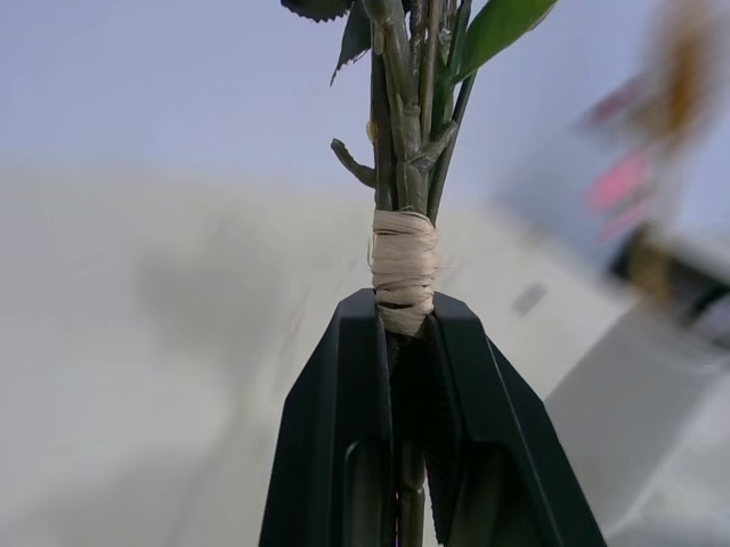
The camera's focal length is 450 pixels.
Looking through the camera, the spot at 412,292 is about 3 inches away.
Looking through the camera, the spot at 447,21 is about 3 inches away.
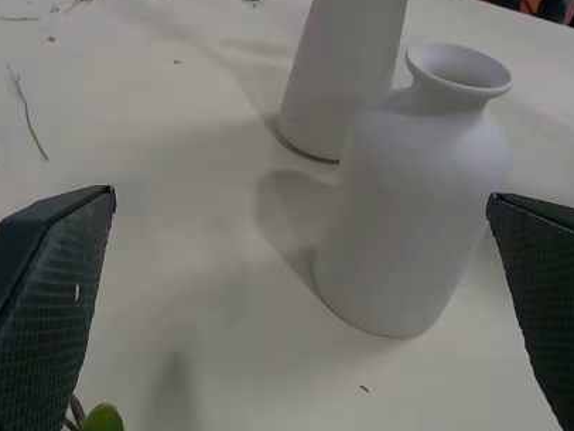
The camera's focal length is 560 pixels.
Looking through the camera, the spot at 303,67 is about 15 inches away.
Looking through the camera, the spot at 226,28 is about 22 inches away.
